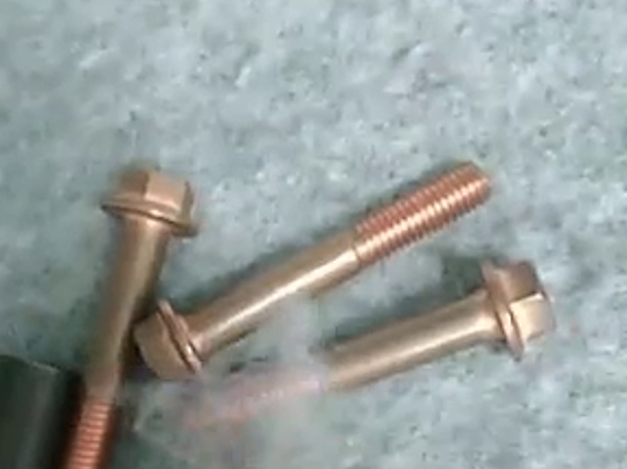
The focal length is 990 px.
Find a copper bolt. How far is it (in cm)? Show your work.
Pixel: (180, 342)
Opposite edges: (143, 358), (469, 165)
Apparent size = √((469 - 143)² + (358 - 165)²) = 379 px
Real size ≈ 7.5 cm
Distance from the camera = focal length · real size / apparent size = 990 · 7.5 / 379 = 19.6 cm
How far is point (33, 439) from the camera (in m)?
0.190
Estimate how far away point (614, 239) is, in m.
0.193
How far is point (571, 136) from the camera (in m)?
0.200
